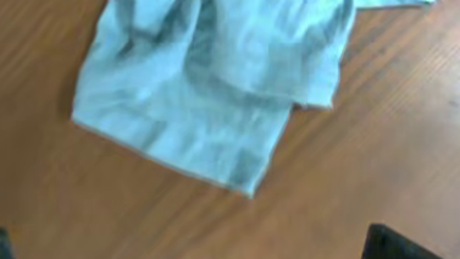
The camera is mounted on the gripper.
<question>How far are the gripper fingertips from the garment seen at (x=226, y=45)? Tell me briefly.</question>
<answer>Straight-line range from the fingertips to the garment seen at (x=226, y=45): 16.2 centimetres.</answer>
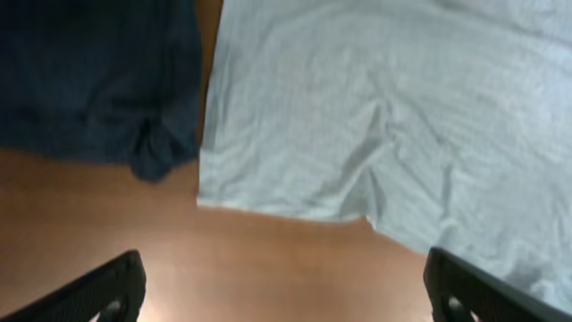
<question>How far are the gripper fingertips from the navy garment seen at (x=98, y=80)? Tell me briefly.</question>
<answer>Straight-line range from the fingertips to the navy garment seen at (x=98, y=80): 32.3 centimetres.</answer>
